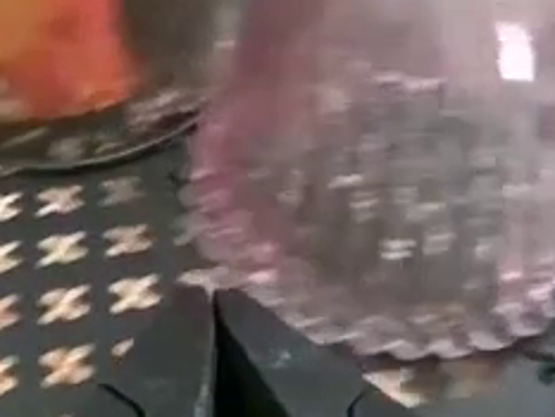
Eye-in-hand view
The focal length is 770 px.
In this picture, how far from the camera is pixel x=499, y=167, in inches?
4.3 inches
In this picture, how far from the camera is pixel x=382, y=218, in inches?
4.4 inches
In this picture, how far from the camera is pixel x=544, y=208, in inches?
4.5 inches
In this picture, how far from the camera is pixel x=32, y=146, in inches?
5.2 inches
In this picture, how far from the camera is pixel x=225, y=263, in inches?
4.8 inches
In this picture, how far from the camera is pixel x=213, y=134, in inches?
5.1 inches
